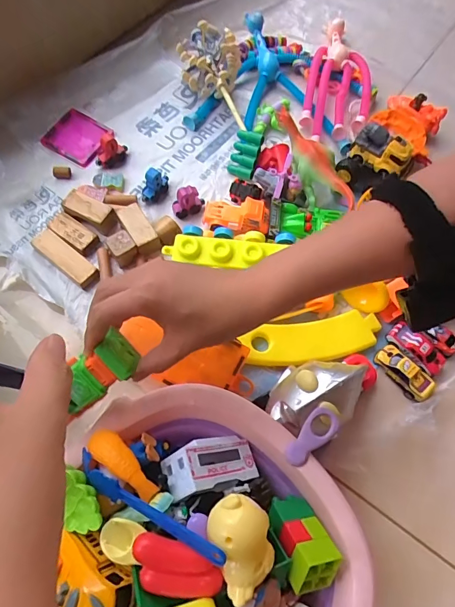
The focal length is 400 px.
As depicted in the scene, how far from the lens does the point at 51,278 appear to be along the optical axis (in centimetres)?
49.3

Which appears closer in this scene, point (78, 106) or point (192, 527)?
point (192, 527)

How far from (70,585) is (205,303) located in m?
0.21

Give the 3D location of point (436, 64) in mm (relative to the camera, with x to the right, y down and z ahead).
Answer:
(363, -415, 693)

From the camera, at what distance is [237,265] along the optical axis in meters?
0.46

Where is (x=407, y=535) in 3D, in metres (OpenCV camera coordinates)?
(0.186, 0.239, 0.411)

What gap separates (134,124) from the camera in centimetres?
60.5

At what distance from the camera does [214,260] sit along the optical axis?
46.0 cm

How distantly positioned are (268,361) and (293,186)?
0.772ft

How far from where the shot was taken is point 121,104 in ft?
2.03

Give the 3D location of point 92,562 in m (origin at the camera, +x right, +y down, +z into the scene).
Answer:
(-0.097, 0.185, 0.286)

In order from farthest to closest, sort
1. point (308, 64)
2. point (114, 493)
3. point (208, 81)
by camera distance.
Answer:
point (308, 64), point (208, 81), point (114, 493)

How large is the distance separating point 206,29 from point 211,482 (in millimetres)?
625

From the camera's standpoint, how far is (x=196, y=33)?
609mm

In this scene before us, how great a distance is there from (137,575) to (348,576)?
0.548 feet

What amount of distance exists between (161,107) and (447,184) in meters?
0.51

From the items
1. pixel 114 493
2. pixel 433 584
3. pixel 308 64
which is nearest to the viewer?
pixel 114 493

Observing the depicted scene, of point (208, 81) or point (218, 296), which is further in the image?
point (208, 81)

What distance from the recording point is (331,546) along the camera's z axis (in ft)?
1.01

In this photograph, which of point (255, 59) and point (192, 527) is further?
point (255, 59)

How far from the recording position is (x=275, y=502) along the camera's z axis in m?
0.34

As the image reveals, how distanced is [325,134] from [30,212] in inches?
16.93

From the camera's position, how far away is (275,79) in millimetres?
646
